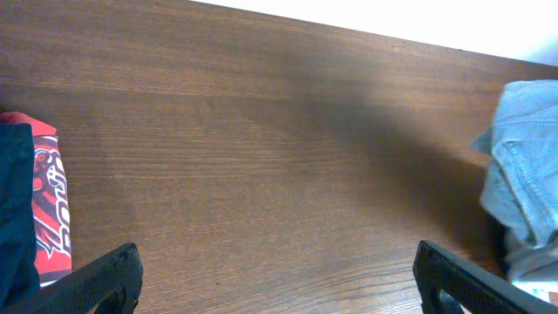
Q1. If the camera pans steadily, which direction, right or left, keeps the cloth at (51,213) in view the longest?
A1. left

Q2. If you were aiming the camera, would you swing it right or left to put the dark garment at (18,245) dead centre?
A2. left

